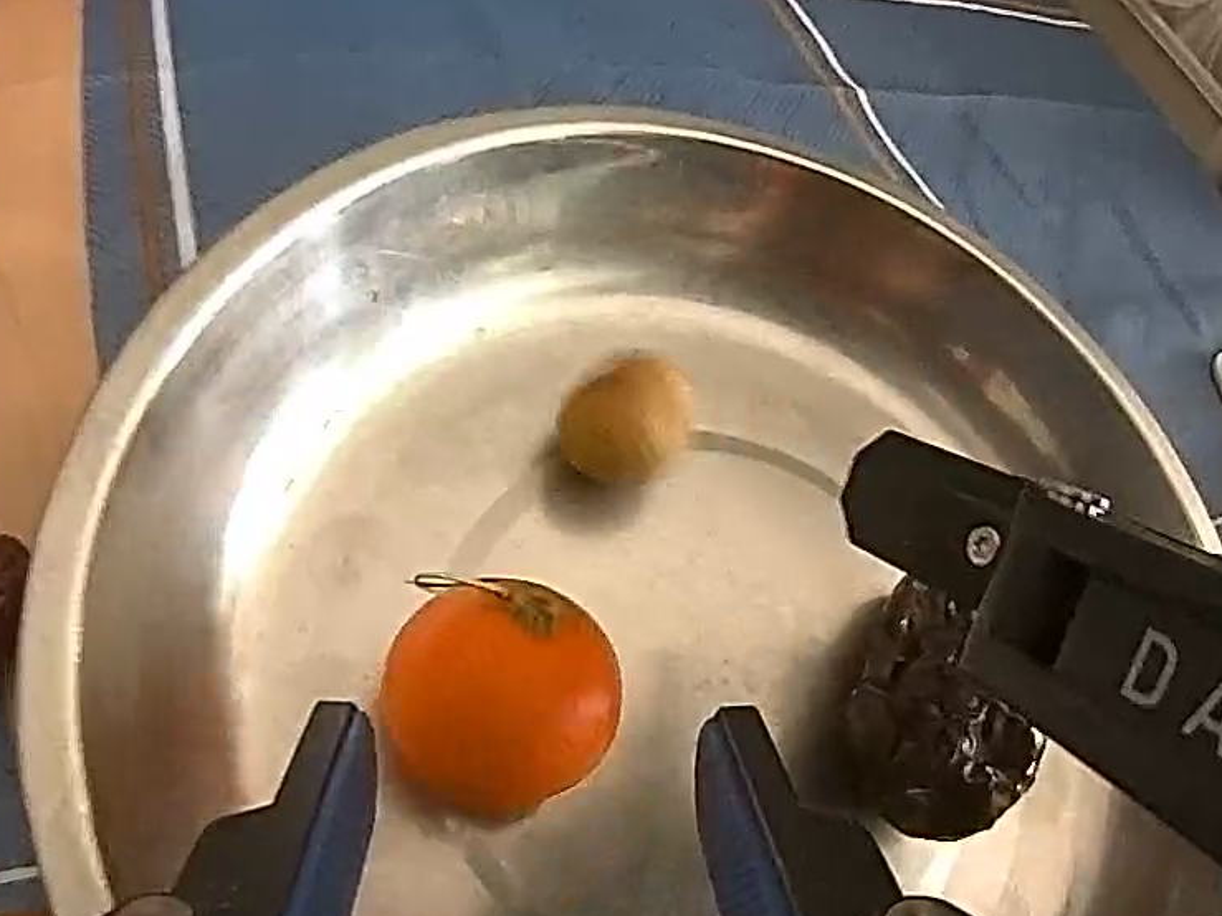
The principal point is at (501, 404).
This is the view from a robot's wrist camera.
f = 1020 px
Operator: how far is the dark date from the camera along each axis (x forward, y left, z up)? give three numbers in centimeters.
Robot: (15.6, -6.8, -4.7)
